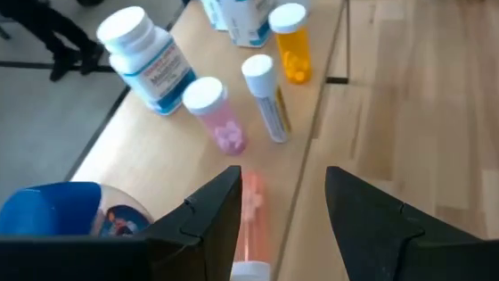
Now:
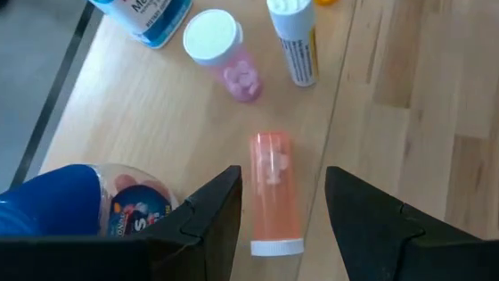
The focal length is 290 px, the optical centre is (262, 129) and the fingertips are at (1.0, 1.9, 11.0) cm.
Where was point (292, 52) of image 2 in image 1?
[264, 109]
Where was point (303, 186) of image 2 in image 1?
[275, 224]
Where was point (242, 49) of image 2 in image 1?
[228, 107]
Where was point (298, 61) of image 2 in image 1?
[270, 117]
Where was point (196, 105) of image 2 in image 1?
[191, 159]
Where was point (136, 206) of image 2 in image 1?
[127, 223]
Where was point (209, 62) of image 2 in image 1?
[200, 112]
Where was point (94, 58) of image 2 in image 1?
[116, 121]
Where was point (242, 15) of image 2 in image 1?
[231, 87]
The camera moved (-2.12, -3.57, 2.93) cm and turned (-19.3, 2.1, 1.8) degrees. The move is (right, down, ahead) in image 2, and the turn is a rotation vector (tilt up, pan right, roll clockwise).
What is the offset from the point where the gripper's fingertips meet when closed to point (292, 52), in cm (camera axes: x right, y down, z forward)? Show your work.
Match in image 1: (264, 109)
Lens distortion: small
Corrected for the turn = (264, 109) rotated by (19.3, -2.1, -1.8) degrees = (251, 5)
Parallax in y = 5 - 52 = -47 px
Pixels from centre = 5 - 129 = -124 px
Depth = (focal length · move down - pixels from centre · move ahead) / parallax = (290 · (-3.57) - (-124) · 2.93) / (-47) = (-1035.3 - (-363.32)) / (-47) = -671.98 / (-47) = 14.3 cm
Right of the camera = (x - centre x) · depth / focal length = (292 - 262) · 14.3 / 290 = 1.5 cm
Down from the camera = (y - centre y) · depth / focal length = (52 - 129) · 14.3 / 290 = -3.8 cm
From the fingertips = (right, down, depth) - fingertips = (1.5, -3.8, 14.3) - (1.0, 1.9, 11.0) = (0.5, -5.7, 3.3) cm
Between the fingers? no
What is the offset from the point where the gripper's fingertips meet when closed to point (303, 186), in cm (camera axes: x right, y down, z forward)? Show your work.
Match in image 1: (275, 224)
Lens distortion: small
Corrected for the turn = (275, 224) rotated by (19.3, -2.1, -1.8) degrees = (265, 123)
Parallax in y = 123 - 186 = -63 px
Pixels from centre = 123 - 129 = -6 px
Depth = (focal length · move down - pixels from centre · move ahead) / parallax = (290 · (-3.57) - (-6) · 2.93) / (-63) = (-1035.3 - (-17.58)) / (-63) = -1017.72 / (-63) = 16.2 cm
Right of the camera = (x - centre x) · depth / focal length = (303 - 262) · 16.2 / 290 = 2.3 cm
Down from the camera = (y - centre y) · depth / focal length = (186 - 129) · 16.2 / 290 = 3.2 cm
From the fingertips = (right, down, depth) - fingertips = (2.3, 3.2, 16.2) - (1.0, 1.9, 11.0) = (1.3, 1.3, 5.2) cm
Between the fingers? no
